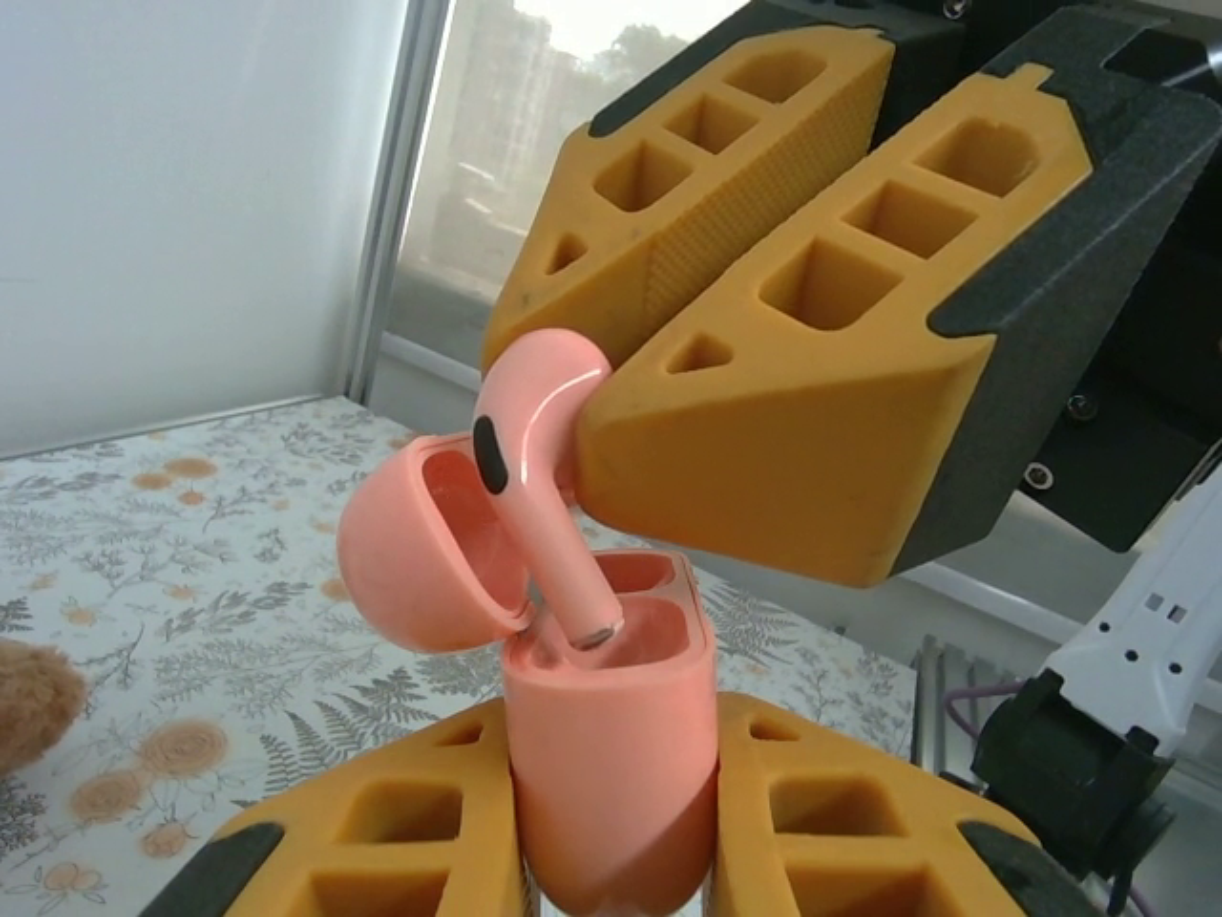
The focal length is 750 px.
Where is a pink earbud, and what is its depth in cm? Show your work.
Pixel: (541, 394)
Opposite edges: (537, 331), (550, 602)
Size in the image = √((550 - 537)² + (602 - 331)²) = 271 px
Real size ≈ 2.7 cm
Depth = focal length · real size / size in the image = 750 · 2.7 / 271 = 7.5 cm
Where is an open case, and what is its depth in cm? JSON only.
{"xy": [611, 753], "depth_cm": 6.5}
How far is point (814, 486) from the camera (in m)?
0.076
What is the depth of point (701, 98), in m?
0.095
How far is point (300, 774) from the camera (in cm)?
39.7
